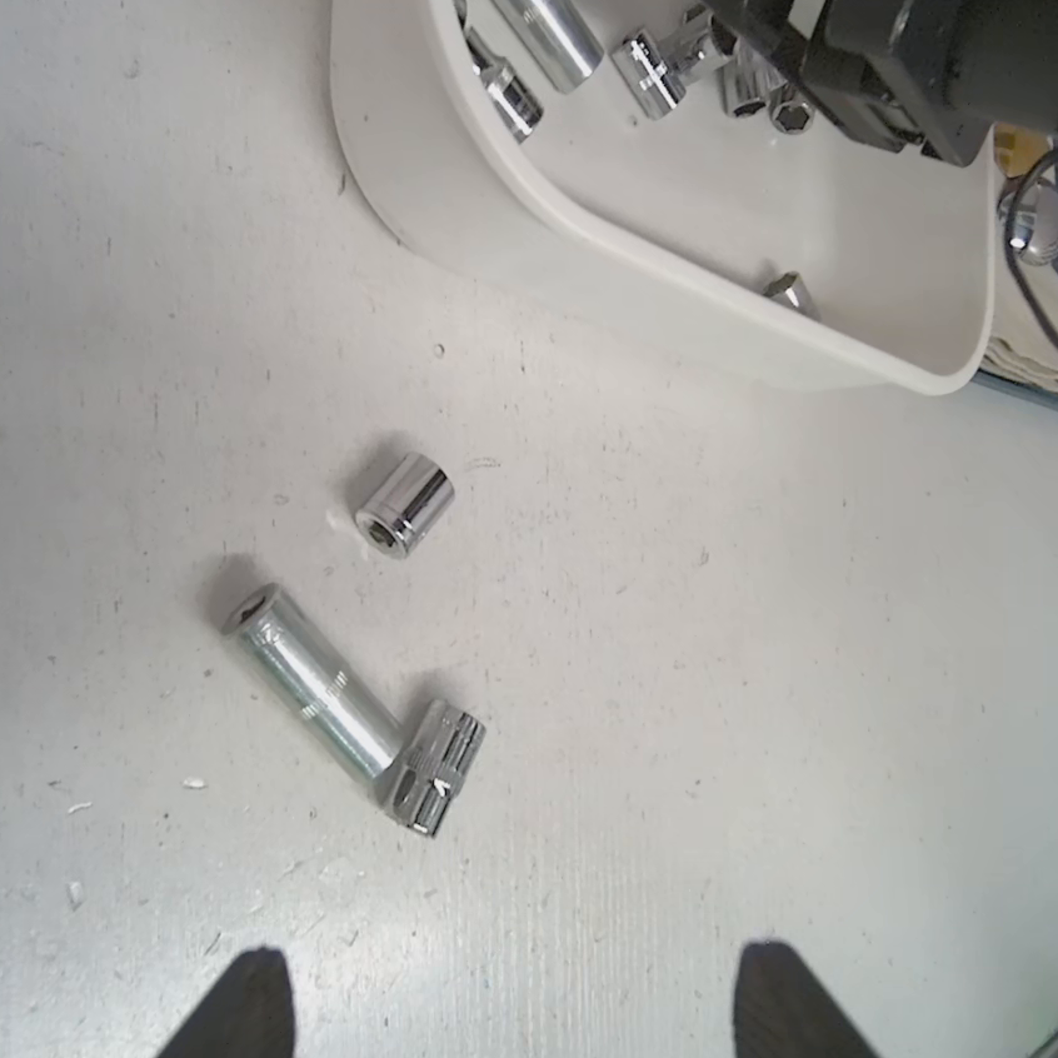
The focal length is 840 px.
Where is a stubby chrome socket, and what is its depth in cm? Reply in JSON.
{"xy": [415, 772], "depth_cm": 21.5}
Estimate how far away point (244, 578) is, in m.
0.201
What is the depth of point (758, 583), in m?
0.325
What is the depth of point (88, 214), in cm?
18.5
